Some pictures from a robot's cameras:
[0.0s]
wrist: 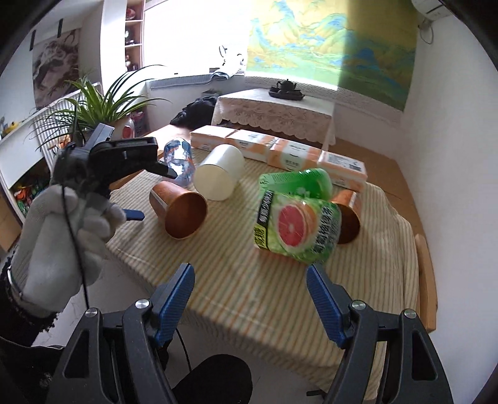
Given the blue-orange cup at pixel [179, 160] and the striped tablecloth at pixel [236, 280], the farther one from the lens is the blue-orange cup.
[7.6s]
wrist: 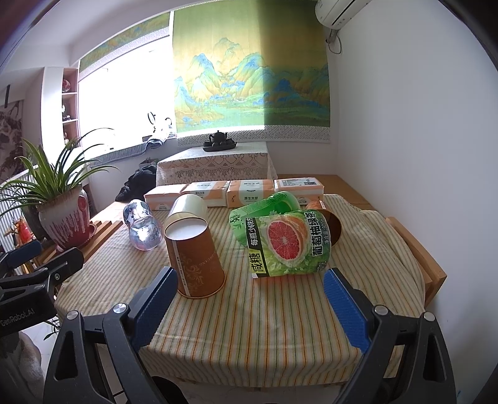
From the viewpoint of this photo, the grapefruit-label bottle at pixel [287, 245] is 20.8cm away.
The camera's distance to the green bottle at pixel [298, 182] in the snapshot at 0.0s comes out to 29.8cm.
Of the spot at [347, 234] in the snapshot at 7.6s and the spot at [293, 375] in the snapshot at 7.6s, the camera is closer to the spot at [293, 375] in the snapshot at 7.6s.
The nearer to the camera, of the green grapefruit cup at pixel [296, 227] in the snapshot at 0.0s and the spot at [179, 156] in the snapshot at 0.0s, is the green grapefruit cup at pixel [296, 227] in the snapshot at 0.0s.
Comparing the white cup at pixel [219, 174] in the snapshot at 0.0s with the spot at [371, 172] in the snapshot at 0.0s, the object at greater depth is the spot at [371, 172] in the snapshot at 0.0s.
